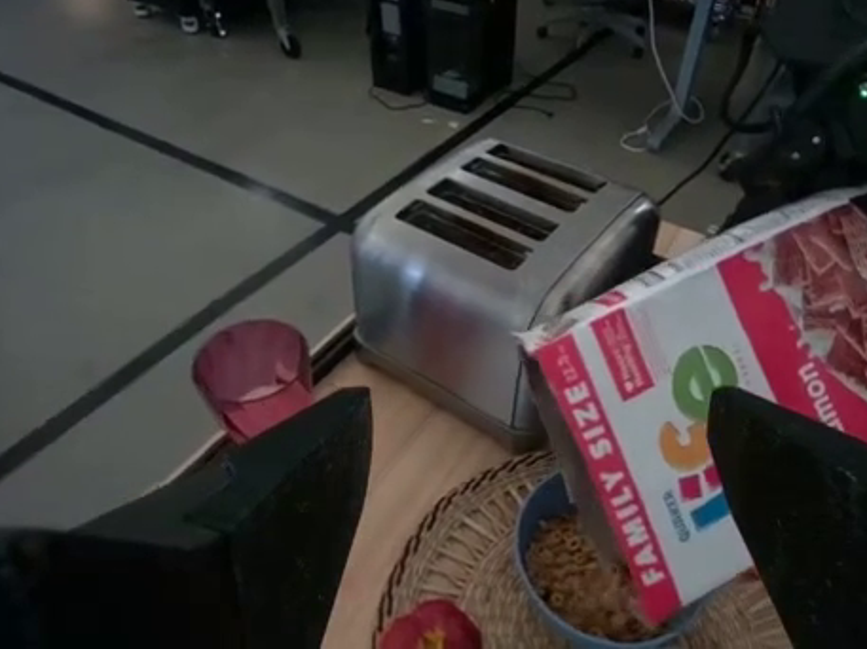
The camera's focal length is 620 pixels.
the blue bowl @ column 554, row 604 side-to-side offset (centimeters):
right 3.3
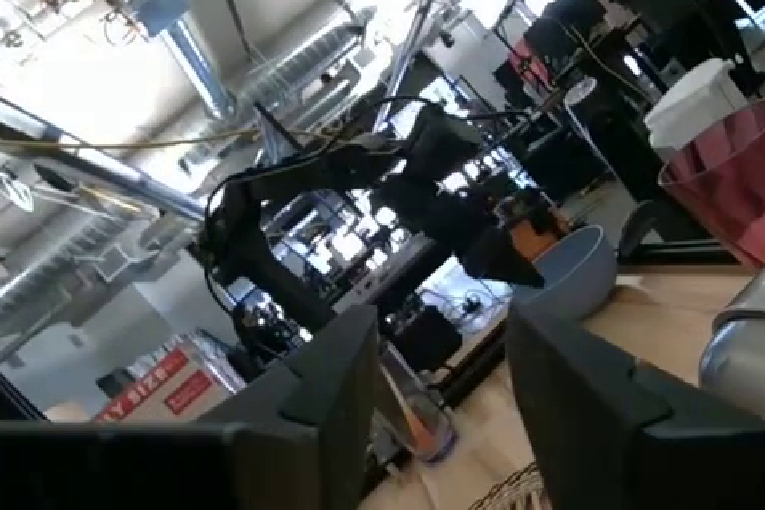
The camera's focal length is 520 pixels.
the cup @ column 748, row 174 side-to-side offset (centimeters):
right 20.9
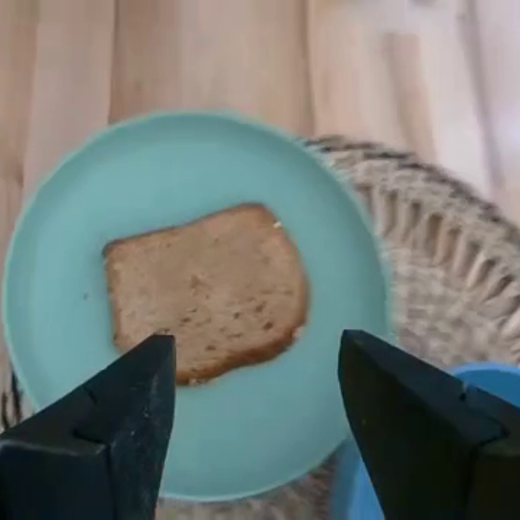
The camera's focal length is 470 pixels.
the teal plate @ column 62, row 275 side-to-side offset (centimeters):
left 8.5
